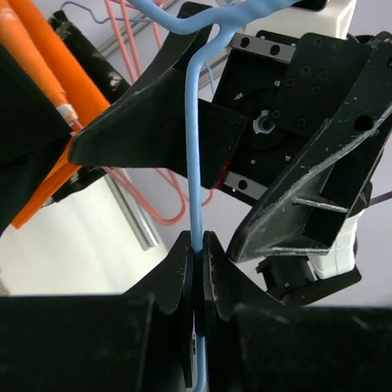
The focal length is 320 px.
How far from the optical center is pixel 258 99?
0.652 ft

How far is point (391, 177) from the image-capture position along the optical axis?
30.77 inches

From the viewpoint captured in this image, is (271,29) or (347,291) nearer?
(271,29)

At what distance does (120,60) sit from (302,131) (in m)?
0.927

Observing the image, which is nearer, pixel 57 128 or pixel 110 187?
pixel 57 128

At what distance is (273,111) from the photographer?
18.1cm

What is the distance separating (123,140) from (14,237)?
479mm

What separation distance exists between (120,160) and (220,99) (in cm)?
8.0

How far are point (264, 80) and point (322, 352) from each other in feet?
0.627

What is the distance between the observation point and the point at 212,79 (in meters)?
0.747

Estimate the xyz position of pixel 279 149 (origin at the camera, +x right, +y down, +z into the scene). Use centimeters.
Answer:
(5.1, -2.8, 19.4)

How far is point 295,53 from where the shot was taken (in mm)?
174

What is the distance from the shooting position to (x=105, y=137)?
0.155 metres

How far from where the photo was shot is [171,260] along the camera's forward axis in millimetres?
103

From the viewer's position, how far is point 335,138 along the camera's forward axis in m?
0.133

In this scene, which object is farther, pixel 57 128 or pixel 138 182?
pixel 138 182

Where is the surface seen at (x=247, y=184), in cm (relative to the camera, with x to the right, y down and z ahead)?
(3.2, -0.7, 19.8)
